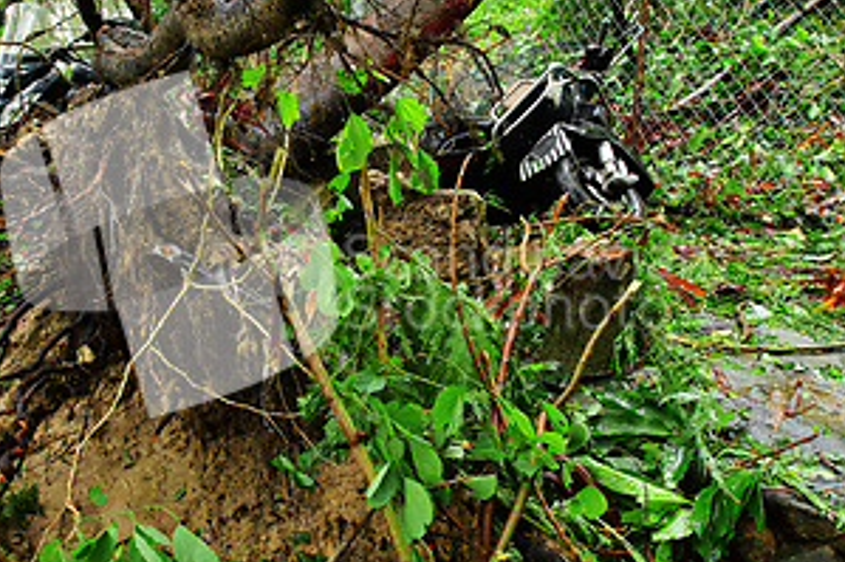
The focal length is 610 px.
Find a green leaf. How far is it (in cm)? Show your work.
Position in the image: (634, 487)
Edges: (580, 461), (685, 504)
Size in the image = √((685 − 580)² + (504 − 461)²) = 113 px
Real size ≈ 16.9 cm
Depth = focal length × real size ÷ size in the image = 610 × 16.9 ÷ 113 = 91.2 cm
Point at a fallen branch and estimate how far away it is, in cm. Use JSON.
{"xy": [801, 348], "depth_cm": 136.7}
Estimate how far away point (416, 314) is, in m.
1.03
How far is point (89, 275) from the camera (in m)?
1.17
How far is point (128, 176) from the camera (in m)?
1.16
